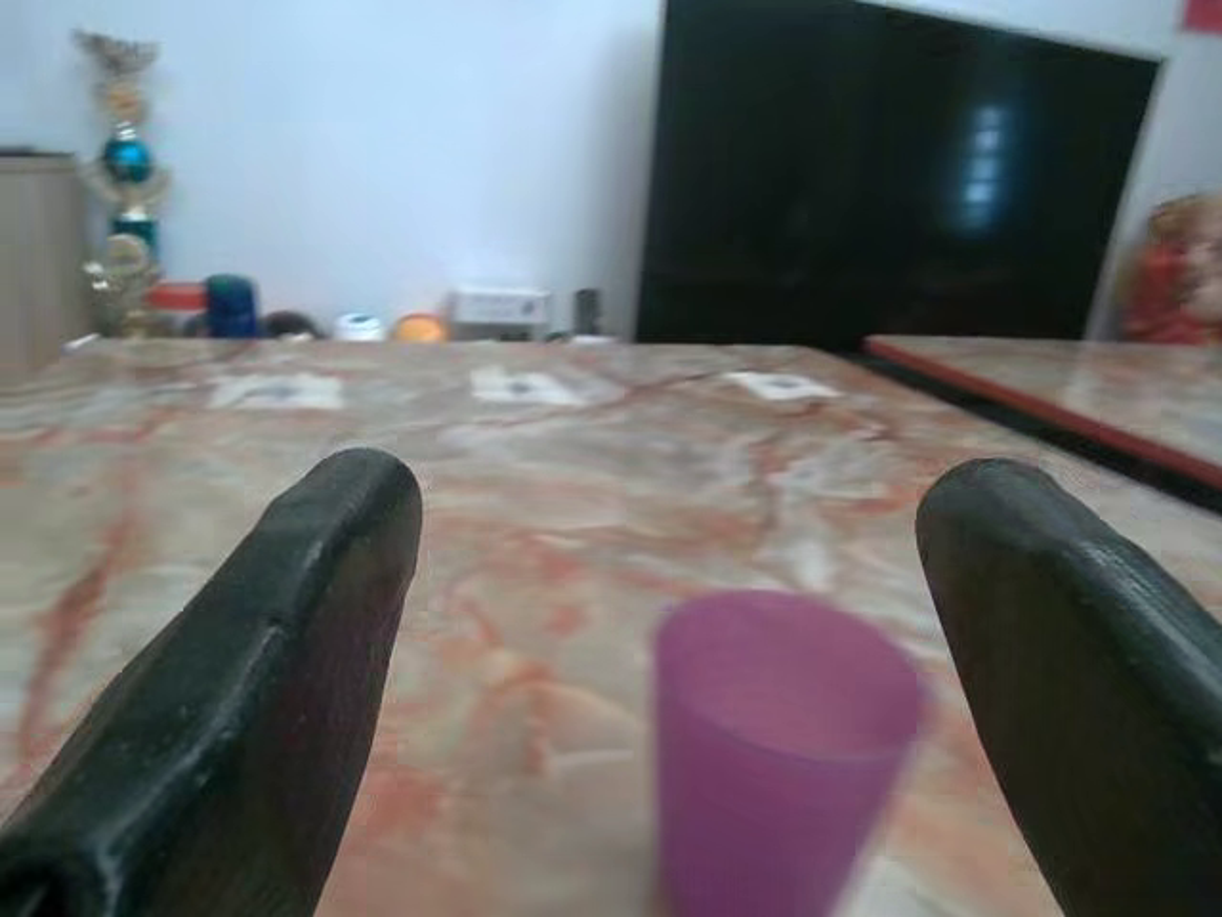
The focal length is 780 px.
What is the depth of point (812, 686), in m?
0.222
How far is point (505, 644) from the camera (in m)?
0.339
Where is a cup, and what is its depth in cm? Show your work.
Position in the image: (774, 755)
Edge pixels: (657, 753), (907, 753)
Apparent span = 907 - 657 = 250 px
True span ~ 6.0 cm
Distance from the camera = focal length * true span / apparent span = 780 * 6.0 / 250 = 18.7 cm
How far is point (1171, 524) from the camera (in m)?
0.551
